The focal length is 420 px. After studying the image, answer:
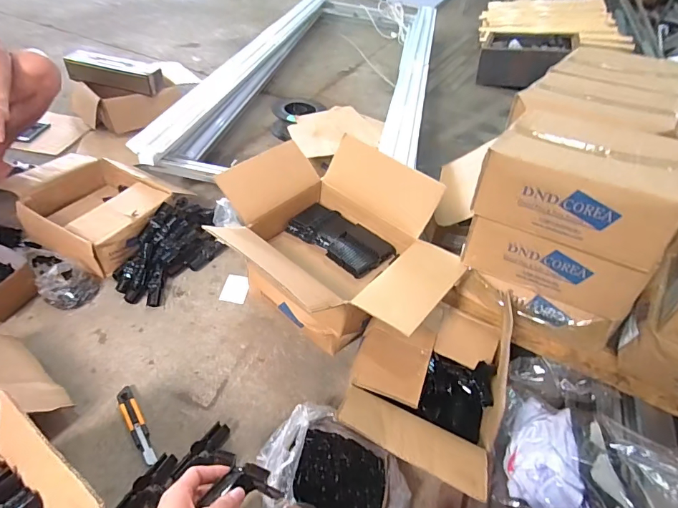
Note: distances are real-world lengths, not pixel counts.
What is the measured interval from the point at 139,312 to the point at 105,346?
0.114 metres

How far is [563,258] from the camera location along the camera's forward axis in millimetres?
788

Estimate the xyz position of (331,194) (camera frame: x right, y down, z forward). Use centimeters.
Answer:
(-2.2, -15.7, 111.0)

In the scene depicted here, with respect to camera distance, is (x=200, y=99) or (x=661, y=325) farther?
(x=200, y=99)

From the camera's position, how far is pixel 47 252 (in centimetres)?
112.9

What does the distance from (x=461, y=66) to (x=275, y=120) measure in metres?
1.312

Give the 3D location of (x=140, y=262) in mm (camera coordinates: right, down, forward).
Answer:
(-542, 23, 1104)

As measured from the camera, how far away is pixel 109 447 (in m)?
0.798

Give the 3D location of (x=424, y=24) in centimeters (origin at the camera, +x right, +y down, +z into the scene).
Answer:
(47.9, -130.7, 240.8)

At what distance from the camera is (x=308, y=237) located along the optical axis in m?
1.069

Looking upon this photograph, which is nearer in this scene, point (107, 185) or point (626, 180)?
point (626, 180)

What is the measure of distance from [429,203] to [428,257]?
0.130 m

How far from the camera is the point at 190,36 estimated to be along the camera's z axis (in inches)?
97.64

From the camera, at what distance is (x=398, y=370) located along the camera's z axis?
0.876 metres

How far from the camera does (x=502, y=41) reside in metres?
2.338

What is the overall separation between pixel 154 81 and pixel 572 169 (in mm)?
1516

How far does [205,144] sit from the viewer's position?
1.489m

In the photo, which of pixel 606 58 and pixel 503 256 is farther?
pixel 606 58

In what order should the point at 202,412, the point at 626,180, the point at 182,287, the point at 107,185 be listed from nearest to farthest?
1. the point at 626,180
2. the point at 202,412
3. the point at 182,287
4. the point at 107,185

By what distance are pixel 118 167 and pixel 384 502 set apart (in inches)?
46.14

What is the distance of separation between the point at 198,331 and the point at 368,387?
459 millimetres

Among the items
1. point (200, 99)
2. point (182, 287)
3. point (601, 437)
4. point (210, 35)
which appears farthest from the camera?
point (210, 35)

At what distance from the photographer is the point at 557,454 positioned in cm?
76.9
